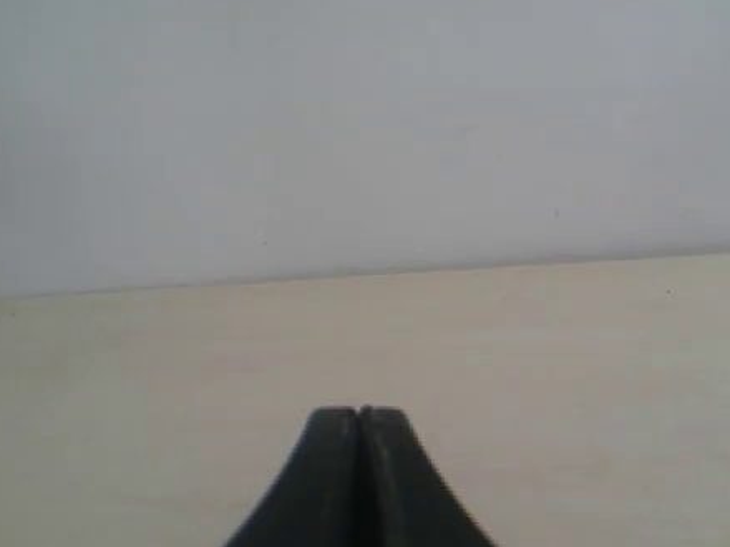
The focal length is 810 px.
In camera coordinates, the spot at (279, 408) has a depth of 53.1 centimetres.
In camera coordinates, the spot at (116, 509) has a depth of 44.9 centimetres.
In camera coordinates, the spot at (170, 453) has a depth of 49.3 centimetres.
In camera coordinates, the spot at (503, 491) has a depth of 45.2 centimetres.
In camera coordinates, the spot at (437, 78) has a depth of 64.1 centimetres.
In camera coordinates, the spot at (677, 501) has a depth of 44.1 centimetres.
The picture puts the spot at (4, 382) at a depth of 57.6 centimetres.
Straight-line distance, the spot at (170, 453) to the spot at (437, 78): 34.7 centimetres.
